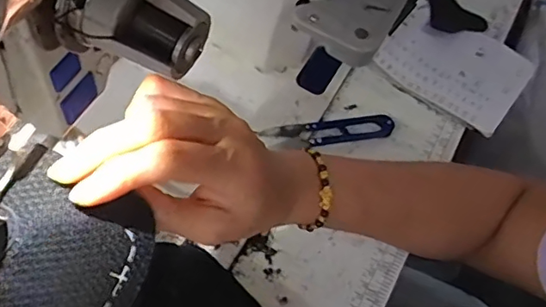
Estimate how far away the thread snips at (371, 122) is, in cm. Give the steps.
Opposite edges: (259, 136), (393, 120)
Real size: about 11.7 cm
Size in the image = sqrt((393 - 259)^2 + (136 - 120)^2) = 135 px
Focal length: about 540 px
Distance = focal length * real size / size in the image = 540 * 11.7 / 135 = 46.8 cm
